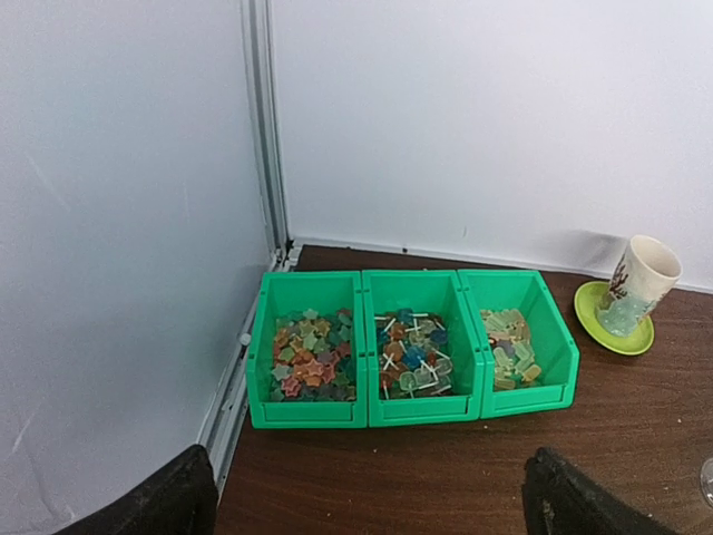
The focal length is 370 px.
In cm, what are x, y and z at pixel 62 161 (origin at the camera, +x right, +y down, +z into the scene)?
(-19.0, -7.4, 17.5)

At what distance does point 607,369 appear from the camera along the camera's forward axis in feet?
1.480

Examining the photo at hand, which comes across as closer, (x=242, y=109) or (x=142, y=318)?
(x=142, y=318)

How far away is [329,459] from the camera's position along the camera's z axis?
0.366 metres

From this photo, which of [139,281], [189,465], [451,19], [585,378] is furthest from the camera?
[585,378]

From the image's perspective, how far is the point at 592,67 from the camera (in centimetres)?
38.7

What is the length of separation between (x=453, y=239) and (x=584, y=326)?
256 mm

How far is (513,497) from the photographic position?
333mm

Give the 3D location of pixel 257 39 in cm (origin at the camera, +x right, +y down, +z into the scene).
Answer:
(-14.1, -31.2, 40.9)

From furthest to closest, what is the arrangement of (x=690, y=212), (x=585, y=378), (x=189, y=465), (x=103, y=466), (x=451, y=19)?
1. (x=690, y=212)
2. (x=585, y=378)
3. (x=451, y=19)
4. (x=103, y=466)
5. (x=189, y=465)

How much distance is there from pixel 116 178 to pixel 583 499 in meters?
0.315

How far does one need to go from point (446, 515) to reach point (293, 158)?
1.701ft

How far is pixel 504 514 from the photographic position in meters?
0.320

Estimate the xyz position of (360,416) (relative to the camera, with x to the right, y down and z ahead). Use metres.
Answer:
(-0.005, 0.139, 0.363)

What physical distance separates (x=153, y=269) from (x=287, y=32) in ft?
1.146

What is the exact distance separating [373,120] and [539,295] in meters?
0.329

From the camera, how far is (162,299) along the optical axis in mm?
320

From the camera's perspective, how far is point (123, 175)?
240 mm

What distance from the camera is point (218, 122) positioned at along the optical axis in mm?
386

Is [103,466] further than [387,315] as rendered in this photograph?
No

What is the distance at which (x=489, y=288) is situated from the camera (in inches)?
19.12

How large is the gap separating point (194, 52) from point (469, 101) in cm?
34.9

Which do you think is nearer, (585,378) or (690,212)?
(585,378)
